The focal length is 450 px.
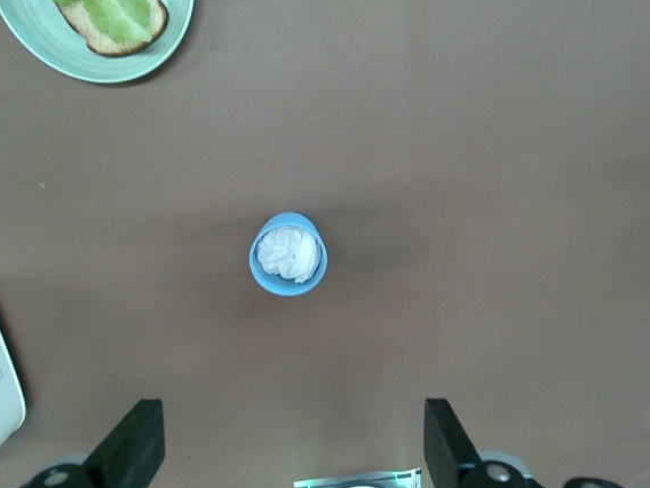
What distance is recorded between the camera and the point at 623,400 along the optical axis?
661 millimetres

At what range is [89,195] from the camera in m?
0.52

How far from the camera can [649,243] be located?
1.929ft

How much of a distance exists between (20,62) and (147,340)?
0.36 metres

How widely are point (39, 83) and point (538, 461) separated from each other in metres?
0.85

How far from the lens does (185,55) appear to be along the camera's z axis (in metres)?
0.48

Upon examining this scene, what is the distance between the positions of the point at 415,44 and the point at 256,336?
0.41 meters

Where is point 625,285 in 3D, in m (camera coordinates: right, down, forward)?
(0.411, 0.057, 0.604)

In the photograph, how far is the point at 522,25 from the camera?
49.8cm

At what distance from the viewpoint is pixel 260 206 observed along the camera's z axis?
21.27 inches

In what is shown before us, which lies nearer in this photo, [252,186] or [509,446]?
[252,186]

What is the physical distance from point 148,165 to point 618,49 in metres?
0.57

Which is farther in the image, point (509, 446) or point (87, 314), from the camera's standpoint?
point (509, 446)

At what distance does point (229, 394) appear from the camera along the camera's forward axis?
2.015 feet

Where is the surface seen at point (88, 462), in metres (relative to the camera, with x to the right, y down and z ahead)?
(-0.063, 0.058, 0.117)

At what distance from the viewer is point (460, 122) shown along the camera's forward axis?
52.5 centimetres

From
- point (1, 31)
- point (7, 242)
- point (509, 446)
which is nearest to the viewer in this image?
point (1, 31)

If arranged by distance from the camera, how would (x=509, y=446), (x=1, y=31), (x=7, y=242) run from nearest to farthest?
(x=1, y=31) < (x=7, y=242) < (x=509, y=446)

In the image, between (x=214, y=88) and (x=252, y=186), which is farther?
(x=252, y=186)

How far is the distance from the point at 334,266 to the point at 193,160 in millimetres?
214

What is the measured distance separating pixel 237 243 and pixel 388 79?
0.27 meters

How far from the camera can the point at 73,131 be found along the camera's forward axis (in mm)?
500

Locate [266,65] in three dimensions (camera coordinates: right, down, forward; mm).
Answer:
(-66, -199, 493)
